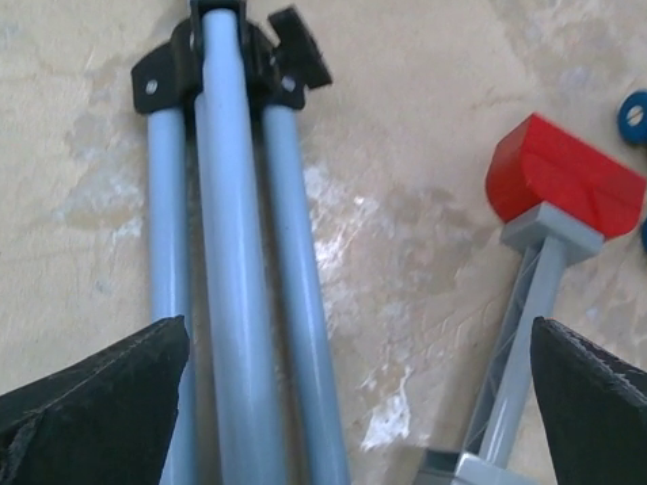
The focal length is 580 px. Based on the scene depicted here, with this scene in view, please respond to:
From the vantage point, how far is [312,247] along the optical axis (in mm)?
213

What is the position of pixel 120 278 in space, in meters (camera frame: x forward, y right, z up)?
(0.215, -0.071, -0.013)

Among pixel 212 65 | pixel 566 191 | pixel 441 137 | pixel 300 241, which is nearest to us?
pixel 212 65

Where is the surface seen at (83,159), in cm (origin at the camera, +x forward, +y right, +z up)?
(22.4, -8.7, 3.1)

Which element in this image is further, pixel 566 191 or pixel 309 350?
pixel 566 191

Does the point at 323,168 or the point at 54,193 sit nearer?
the point at 54,193

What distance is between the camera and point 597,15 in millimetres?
316

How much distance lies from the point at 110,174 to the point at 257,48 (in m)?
0.07

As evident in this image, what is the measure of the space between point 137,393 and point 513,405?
5.67 inches

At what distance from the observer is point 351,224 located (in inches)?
9.55

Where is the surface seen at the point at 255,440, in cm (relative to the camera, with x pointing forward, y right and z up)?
(15.9, -1.8, -5.3)

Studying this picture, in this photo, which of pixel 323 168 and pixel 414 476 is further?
pixel 323 168

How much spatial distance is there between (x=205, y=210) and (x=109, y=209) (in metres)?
0.06

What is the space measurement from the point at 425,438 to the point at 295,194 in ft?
0.35

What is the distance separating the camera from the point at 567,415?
113mm

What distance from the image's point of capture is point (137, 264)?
0.22 m

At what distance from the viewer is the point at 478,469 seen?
19.4cm

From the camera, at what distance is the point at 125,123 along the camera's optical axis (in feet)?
0.76

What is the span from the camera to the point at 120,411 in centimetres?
11.4

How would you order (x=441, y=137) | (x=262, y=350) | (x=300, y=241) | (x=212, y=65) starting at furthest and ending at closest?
1. (x=441, y=137)
2. (x=300, y=241)
3. (x=212, y=65)
4. (x=262, y=350)

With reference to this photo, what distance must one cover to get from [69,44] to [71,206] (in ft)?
0.22

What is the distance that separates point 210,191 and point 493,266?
0.13 m

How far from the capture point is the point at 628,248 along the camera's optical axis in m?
0.28
